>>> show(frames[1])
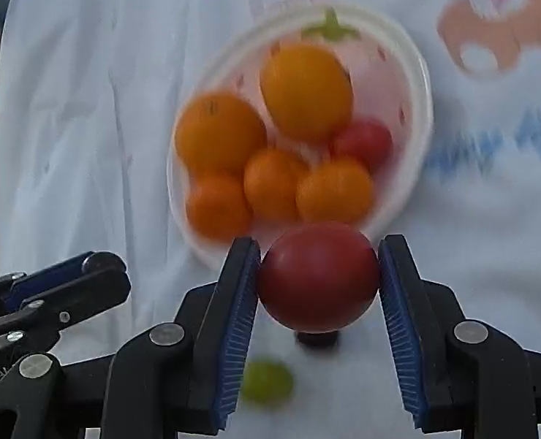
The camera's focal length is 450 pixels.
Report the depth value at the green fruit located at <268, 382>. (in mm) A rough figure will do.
249 millimetres.

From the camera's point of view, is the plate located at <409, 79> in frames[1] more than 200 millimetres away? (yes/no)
Yes.

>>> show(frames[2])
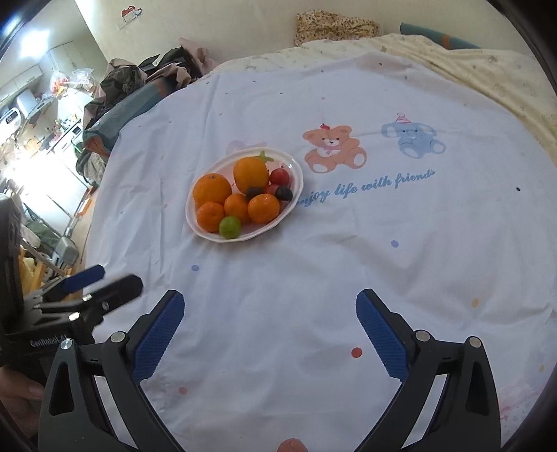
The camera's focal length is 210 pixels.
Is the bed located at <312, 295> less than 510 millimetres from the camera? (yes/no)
Yes.

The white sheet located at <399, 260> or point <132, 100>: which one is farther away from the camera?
Point <132, 100>.

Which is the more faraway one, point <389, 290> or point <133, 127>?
Point <133, 127>.

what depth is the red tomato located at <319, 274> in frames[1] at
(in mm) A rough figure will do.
112 millimetres.

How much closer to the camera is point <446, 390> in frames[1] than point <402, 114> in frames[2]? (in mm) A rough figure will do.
280 millimetres.

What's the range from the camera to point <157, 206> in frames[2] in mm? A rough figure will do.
378 millimetres.

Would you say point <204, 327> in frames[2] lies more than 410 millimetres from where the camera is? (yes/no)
No.

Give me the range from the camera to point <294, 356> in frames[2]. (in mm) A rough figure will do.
195 millimetres.

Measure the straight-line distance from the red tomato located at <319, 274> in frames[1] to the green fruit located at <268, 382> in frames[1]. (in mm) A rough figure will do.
160 millimetres.

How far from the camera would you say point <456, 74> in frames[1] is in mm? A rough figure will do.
237 millimetres.

